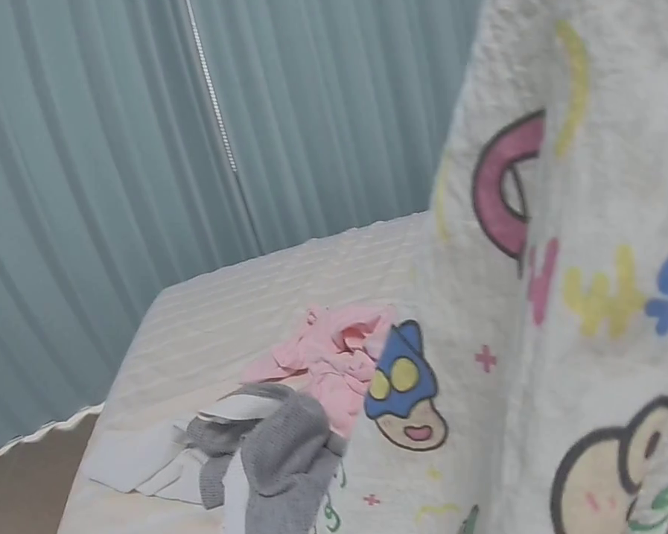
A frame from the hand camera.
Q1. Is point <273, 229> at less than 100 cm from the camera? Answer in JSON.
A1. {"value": false}

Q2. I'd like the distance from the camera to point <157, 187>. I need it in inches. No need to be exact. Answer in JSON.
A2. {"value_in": 50}

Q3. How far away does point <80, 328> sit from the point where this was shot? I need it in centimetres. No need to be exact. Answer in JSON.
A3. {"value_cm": 133}

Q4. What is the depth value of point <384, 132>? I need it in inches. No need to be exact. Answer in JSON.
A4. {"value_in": 58}

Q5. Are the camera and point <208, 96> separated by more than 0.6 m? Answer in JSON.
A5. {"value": true}

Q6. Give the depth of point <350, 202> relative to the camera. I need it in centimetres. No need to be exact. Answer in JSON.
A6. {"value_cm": 151}

